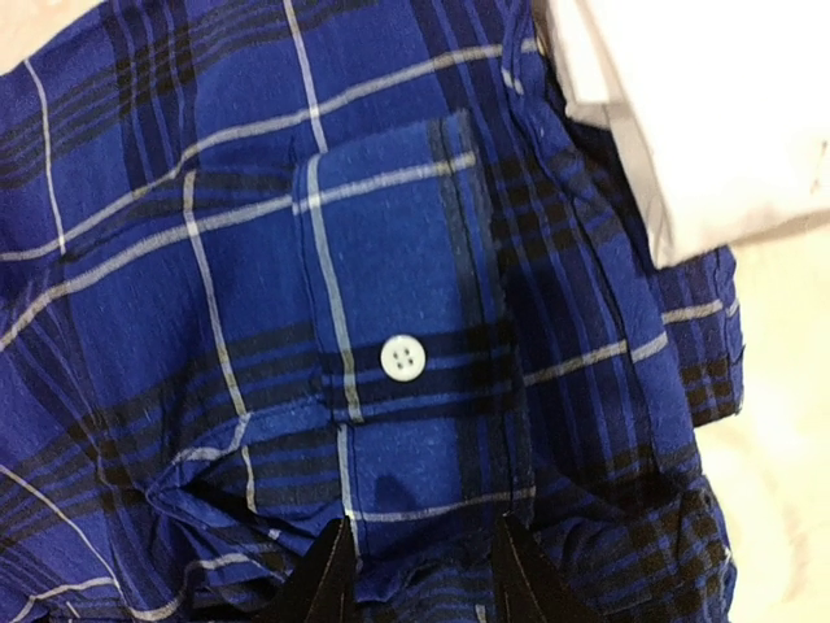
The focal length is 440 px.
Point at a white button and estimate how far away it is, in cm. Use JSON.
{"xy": [402, 357], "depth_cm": 12.3}
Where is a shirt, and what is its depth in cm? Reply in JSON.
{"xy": [195, 260], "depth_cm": 11.5}
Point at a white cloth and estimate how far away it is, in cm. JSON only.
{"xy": [700, 117], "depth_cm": 8.2}
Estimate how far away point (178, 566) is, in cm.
11.4
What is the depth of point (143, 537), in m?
0.11
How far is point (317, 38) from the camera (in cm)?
14.0
